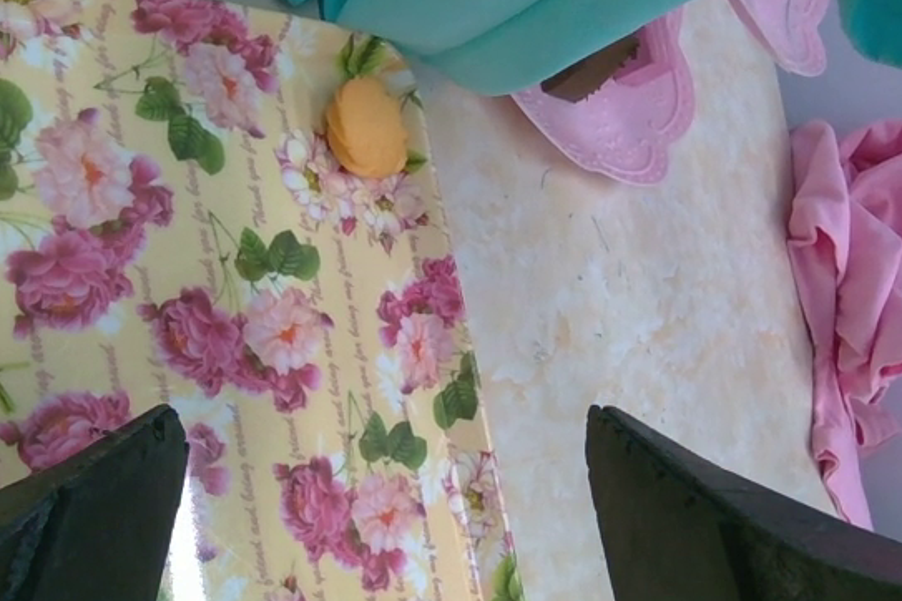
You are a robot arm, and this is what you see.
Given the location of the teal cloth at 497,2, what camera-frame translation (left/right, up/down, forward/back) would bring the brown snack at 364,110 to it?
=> Right by 4.1 centimeters; up by 1.0 centimeters; back by 7.0 centimeters.
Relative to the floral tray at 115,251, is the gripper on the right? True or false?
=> True.
